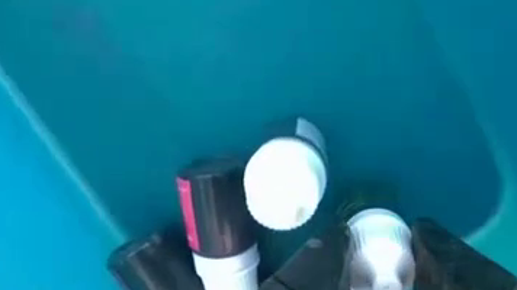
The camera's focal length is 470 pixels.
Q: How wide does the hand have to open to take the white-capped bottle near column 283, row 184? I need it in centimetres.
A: 2.0 centimetres
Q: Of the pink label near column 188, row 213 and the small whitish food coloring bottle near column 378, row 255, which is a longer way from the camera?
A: the pink label
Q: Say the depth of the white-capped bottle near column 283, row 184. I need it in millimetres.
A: 97 millimetres
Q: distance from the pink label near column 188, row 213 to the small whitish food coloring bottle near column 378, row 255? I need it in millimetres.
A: 51 millimetres
